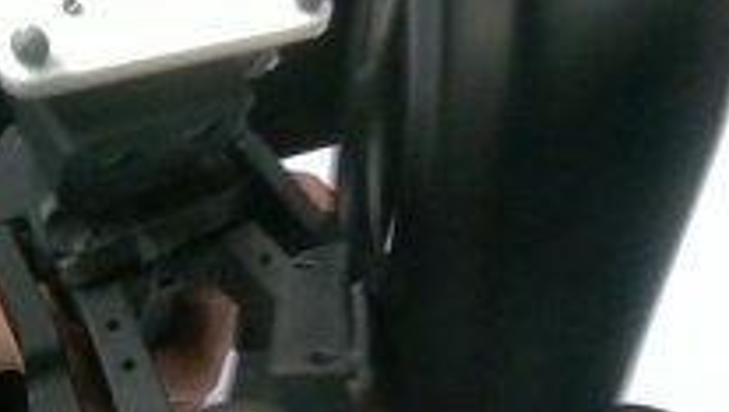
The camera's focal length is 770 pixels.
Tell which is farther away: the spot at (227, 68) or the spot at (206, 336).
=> spot at (206, 336)
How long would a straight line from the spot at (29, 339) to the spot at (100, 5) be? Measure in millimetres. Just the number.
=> 74
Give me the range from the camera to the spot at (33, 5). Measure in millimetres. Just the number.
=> 145
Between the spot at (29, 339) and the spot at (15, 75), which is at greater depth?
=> spot at (29, 339)
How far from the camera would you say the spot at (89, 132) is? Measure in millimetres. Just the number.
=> 161
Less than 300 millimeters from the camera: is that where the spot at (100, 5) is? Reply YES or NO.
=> YES
